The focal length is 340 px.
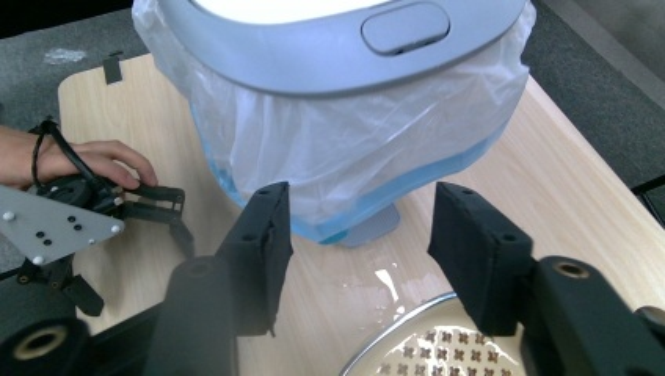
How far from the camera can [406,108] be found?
16.2 centimetres

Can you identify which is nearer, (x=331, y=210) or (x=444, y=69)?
(x=444, y=69)

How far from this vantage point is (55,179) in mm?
276

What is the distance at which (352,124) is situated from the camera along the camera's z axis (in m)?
0.155

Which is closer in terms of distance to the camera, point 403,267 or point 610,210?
point 403,267

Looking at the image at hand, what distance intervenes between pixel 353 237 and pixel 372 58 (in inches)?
8.54

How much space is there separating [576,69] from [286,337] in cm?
153.8

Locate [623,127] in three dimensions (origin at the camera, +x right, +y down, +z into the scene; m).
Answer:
(1.044, -0.214, 1.211)

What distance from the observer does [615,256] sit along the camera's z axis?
36.1 centimetres

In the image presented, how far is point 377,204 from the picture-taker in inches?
8.49

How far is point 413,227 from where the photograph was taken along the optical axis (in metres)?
0.372

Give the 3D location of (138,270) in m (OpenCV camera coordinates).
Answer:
(-0.199, 0.086, 0.350)

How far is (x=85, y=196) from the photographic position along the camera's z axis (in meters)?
0.262

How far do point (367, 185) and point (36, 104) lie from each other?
157.8cm

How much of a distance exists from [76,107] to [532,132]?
0.585 metres

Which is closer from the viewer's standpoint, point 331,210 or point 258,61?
point 258,61

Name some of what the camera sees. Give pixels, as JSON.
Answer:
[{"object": "clear bag", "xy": [353, 149]}]

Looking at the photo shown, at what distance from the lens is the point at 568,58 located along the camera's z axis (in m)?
1.347
